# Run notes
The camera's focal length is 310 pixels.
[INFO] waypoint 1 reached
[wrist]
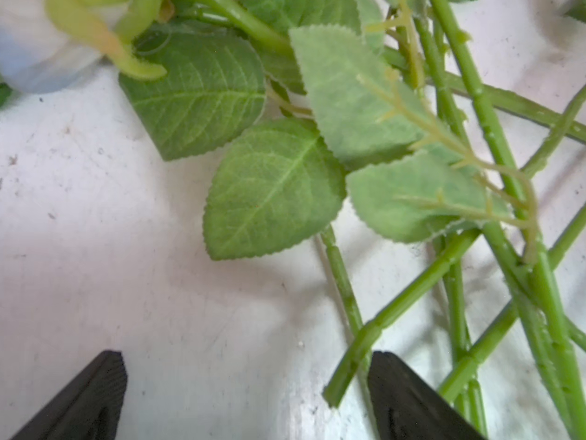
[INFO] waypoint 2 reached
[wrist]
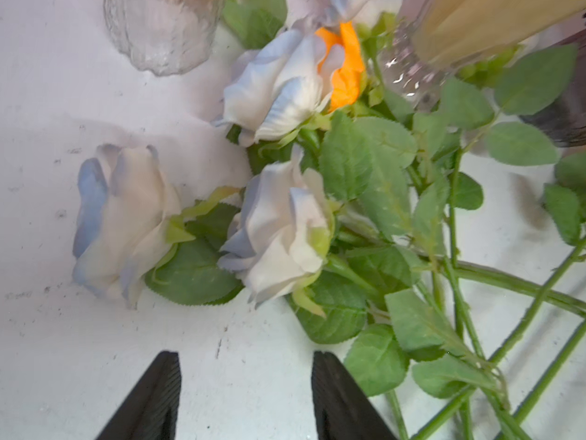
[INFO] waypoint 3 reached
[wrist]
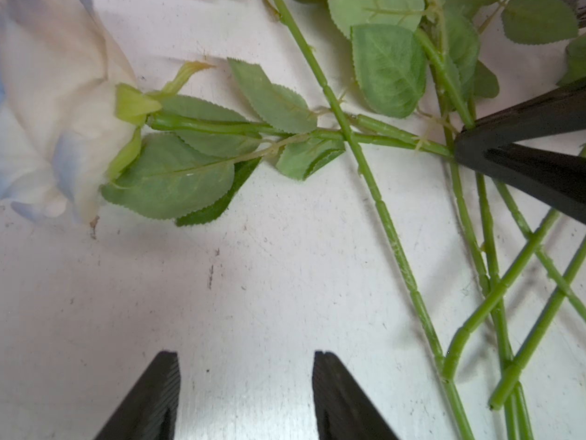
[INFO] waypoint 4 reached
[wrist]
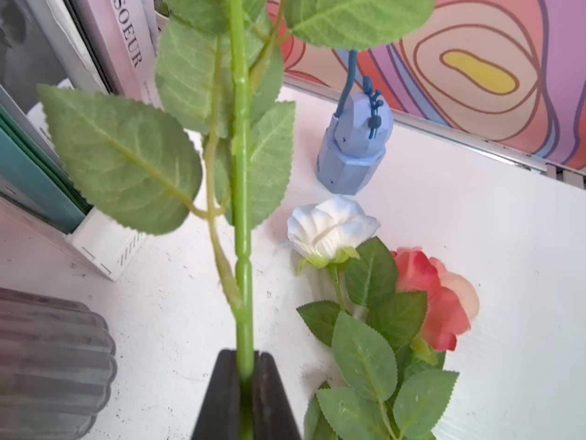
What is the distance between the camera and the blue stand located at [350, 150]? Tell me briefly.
31.7 centimeters, roughly.

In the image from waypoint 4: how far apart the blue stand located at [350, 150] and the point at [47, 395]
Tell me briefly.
About 29.4 centimeters apart.

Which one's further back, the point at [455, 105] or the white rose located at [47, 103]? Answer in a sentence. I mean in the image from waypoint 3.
The point at [455, 105] is further.

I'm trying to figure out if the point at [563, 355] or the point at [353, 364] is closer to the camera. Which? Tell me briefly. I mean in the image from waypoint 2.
The point at [353, 364], by the look of it.

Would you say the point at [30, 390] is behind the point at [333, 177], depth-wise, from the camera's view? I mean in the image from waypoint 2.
No

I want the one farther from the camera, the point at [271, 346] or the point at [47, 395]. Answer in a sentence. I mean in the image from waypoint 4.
The farther one is the point at [271, 346].

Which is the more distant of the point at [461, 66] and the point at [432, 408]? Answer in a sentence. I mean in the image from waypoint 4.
The farther one is the point at [461, 66].

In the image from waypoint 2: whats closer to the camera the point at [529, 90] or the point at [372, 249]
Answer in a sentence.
The nearer one is the point at [372, 249].

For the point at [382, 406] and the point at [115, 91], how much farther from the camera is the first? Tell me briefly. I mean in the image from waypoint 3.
About 8.6 centimeters further away.

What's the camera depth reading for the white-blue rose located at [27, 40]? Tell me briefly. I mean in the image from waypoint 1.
Estimated at 5.9 centimeters.

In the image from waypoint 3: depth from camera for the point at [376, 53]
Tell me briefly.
Approximately 15.8 centimeters.

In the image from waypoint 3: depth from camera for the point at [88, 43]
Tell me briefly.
Estimated at 8.4 centimeters.

